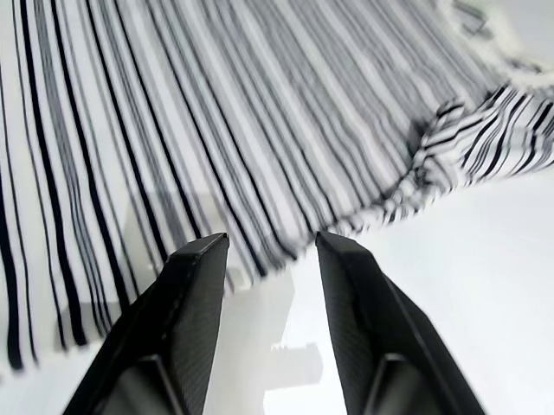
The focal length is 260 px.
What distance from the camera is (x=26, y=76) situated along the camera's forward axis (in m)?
0.16

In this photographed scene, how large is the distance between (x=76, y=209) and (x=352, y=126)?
17.9 cm

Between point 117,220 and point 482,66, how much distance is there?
0.31 meters

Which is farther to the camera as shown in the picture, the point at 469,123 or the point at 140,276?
the point at 469,123

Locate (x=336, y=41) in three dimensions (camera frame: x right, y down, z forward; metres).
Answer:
(0.049, -0.149, 0.216)

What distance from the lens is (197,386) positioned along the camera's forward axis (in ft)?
0.23

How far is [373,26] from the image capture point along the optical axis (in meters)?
0.23

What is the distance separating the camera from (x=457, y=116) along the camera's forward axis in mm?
195

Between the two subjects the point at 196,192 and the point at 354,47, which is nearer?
the point at 196,192

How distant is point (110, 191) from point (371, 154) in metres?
0.17

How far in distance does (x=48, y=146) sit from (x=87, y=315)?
0.319ft

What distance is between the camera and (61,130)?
0.493 ft

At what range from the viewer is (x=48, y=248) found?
13.0 cm

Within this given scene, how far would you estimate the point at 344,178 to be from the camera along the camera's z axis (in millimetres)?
173

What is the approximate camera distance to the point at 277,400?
12.6 cm

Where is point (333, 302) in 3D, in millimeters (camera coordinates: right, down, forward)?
(18, 24, 81)

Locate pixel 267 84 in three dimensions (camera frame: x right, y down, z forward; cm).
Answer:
(-0.6, -10.1, 19.0)

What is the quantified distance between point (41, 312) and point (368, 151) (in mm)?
206

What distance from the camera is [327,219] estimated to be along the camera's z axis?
0.16 metres

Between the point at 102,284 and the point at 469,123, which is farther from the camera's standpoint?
the point at 469,123

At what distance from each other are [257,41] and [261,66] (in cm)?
2.6
